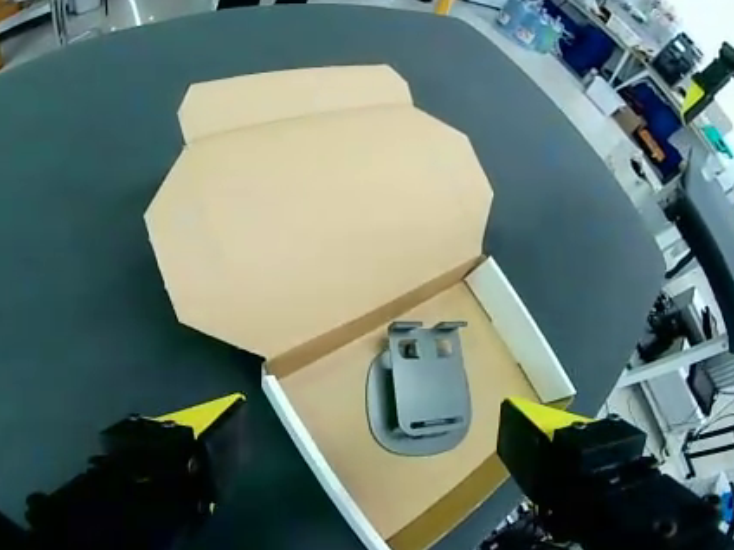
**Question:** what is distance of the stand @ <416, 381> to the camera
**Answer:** Roughly 237 mm.

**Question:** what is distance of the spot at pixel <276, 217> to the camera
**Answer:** Roughly 216 mm.

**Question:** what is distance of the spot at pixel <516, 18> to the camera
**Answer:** Roughly 2716 mm.

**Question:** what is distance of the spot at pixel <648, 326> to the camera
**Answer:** Roughly 1475 mm.

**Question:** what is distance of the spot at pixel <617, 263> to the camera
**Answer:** Roughly 423 mm.

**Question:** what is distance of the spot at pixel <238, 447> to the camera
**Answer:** Roughly 90 mm.

